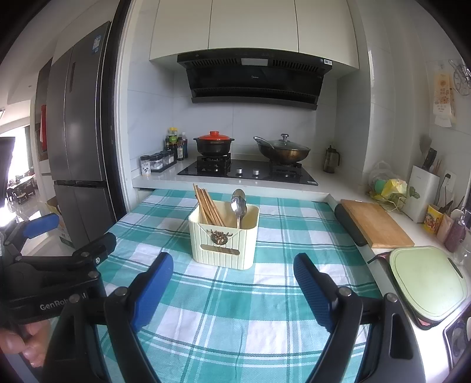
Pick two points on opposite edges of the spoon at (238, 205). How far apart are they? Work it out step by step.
Real size ≈ 9.1 cm
Edges: (236, 189), (240, 222)
Size in the image = √((240 − 236)² + (222 − 189)²) = 33 px
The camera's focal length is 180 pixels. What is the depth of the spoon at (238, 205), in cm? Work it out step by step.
Distance = focal length × real size ÷ size in the image = 180 × 9.1 ÷ 33 = 49.6 cm
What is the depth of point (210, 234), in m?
0.409
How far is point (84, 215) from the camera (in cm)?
102.4
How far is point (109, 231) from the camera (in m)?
0.547
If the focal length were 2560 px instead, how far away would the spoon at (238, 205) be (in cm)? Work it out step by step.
Distance = focal length × real size ÷ size in the image = 2560 × 9.1 ÷ 33 = 705.9 cm
